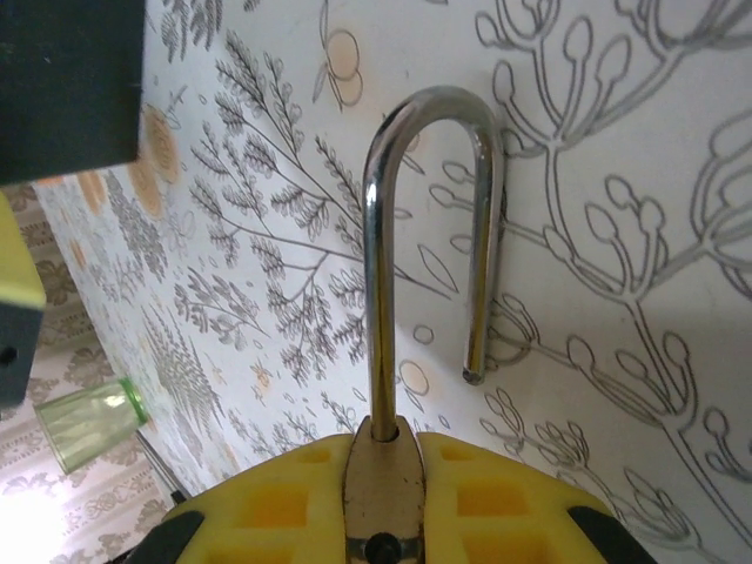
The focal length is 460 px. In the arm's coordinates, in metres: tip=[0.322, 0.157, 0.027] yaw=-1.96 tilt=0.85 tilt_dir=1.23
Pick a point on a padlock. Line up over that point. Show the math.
Padlock: at (382, 494)
Spot straight below the gripper: (441, 415)
Offset right in the picture ≈ 0.014 m, ignoring height (the point only appears left of the landing spot because of the viewpoint)
Offset up in the picture ≈ 0.016 m, ignoring height (the point only appears below the landing spot because of the viewpoint)
Picture right, in the arm's axes = (cos(yaw), sin(yaw)) = (cos(-1.96), sin(-1.96)) = (-0.379, -0.925)
Picture up, in the arm's axes = (-sin(yaw), cos(yaw)) = (0.925, -0.379)
Move = offset right * picture right + offset up * picture up = 0.014 * (-0.379, -0.925) + 0.016 * (0.925, -0.379) = (0.009, -0.019) m
Target = tip + move = (0.322, 0.157) + (0.009, -0.019) = (0.331, 0.138) m
Length of the move = sqrt(0.009^2 + (-0.019)^2) = 0.021 m
Lined up to begin with (within 0.02 m)? 0.021 >= 0.02, so no
